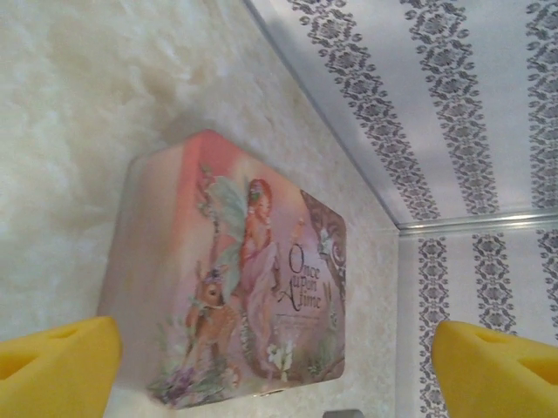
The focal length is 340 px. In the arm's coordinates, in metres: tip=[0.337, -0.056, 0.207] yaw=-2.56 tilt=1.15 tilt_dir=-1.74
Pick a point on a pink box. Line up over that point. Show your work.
Pink box: pixel (236, 271)
Where the gripper would land: left of the image
Offset right in the image: about 0.109 m
Offset up in the image: about 0.033 m
Image right, in the arm's axes = (cos(yaw), sin(yaw)) = (cos(-2.56), sin(-2.56)) = (-0.836, -0.549)
Image up, in the arm's axes = (-sin(yaw), cos(yaw)) = (0.549, -0.836)
Move = offset right * image right + offset up * image up = 0.109 * (-0.836, -0.549) + 0.033 * (0.549, -0.836) = (-0.073, -0.087) m
New position = tip + move = (0.337, -0.056) + (-0.073, -0.087) = (0.264, -0.143) m
Length of the move = sqrt((-0.073)^2 + (-0.087)^2) = 0.114 m
Lined up before the move (within 0.02 m)? 0.114 >= 0.02, so no
